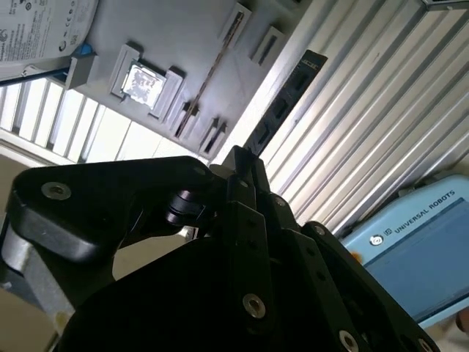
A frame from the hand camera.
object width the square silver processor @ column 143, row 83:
4 centimetres
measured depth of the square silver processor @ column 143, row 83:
29 centimetres
